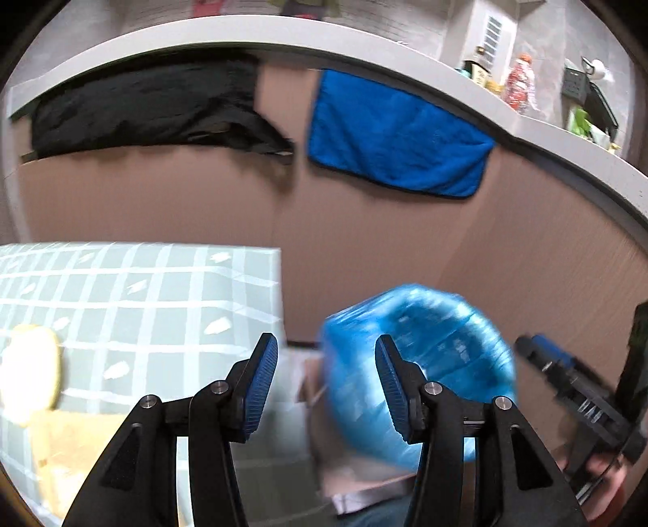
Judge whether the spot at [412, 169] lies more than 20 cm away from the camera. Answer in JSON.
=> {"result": true}
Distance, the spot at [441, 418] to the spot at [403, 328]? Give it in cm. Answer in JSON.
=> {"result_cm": 28.5}
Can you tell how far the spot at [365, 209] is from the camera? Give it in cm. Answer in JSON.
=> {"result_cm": 44.9}
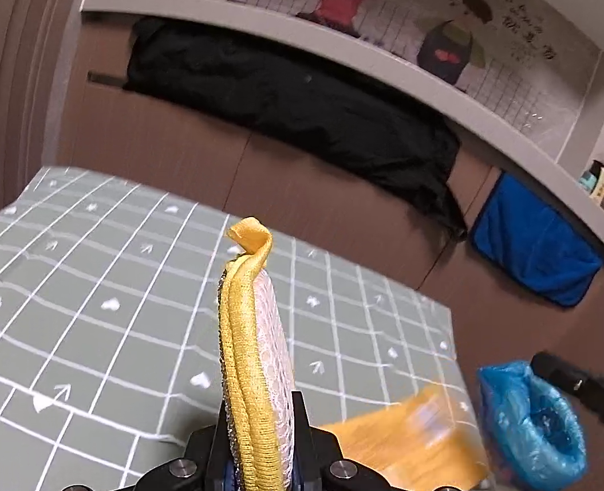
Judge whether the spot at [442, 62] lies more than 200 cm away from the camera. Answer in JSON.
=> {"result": false}
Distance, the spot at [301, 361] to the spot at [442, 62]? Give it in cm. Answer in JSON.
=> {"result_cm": 112.0}
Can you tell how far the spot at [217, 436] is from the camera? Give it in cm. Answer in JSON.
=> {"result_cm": 8.0}
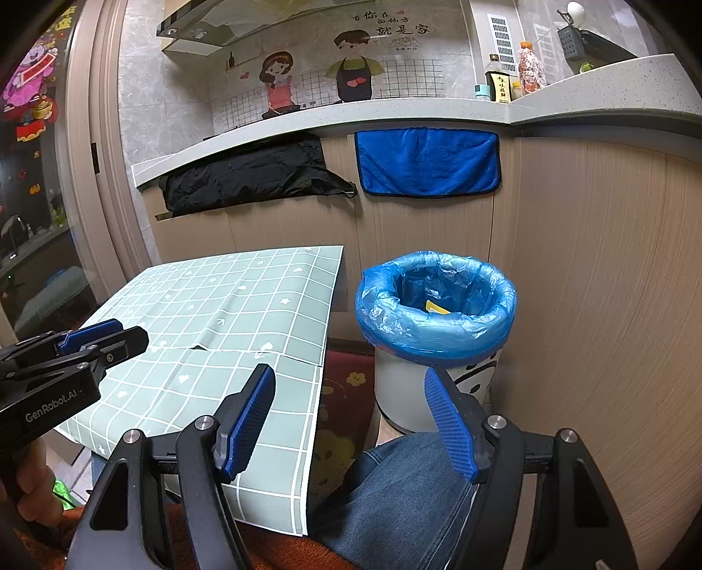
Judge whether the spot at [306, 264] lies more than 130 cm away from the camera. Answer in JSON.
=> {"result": false}
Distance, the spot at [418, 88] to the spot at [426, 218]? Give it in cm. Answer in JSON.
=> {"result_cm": 73.0}
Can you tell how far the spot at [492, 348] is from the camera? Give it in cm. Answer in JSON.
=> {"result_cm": 32.5}
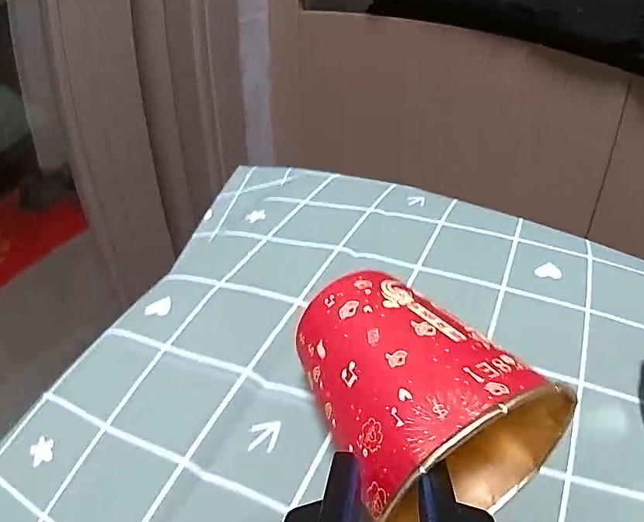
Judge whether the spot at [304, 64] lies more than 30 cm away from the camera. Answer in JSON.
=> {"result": true}
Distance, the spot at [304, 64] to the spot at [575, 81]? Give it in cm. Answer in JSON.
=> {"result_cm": 36.9}
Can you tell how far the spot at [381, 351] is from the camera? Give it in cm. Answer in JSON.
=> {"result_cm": 13.3}
